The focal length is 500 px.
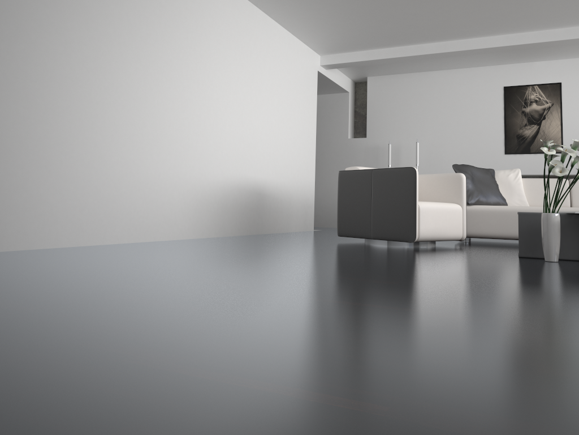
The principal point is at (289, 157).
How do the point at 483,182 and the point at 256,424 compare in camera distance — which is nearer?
the point at 256,424

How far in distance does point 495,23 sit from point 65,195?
4.96 meters

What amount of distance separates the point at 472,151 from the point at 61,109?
19.6 ft

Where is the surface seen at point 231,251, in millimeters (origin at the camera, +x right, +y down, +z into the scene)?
(-382, 616, 3282)

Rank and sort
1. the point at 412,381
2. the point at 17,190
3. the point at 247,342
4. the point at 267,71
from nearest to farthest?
1. the point at 412,381
2. the point at 247,342
3. the point at 17,190
4. the point at 267,71

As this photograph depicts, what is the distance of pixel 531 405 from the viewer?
0.76m

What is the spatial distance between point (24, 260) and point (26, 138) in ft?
2.83

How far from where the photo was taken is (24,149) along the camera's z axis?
2.94 m

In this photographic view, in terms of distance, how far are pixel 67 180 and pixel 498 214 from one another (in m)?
3.91

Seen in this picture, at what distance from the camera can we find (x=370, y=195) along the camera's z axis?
437cm

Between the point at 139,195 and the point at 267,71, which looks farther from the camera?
the point at 267,71

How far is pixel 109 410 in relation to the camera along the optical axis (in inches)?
27.3

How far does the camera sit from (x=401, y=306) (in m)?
1.53

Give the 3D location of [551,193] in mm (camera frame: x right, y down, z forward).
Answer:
(2780, 385, 5281)

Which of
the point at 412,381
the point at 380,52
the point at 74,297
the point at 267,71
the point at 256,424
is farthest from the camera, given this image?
the point at 380,52

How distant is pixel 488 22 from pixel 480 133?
82.2 inches

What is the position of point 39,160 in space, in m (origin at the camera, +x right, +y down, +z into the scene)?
(-1.52, 0.02, 3.03)

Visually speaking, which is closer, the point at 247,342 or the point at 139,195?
the point at 247,342

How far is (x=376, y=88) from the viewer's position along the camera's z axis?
817 cm

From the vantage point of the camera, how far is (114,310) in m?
1.35

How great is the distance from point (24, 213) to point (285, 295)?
6.58 feet

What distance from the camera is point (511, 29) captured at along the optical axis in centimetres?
597

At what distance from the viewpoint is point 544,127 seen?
7.04 meters
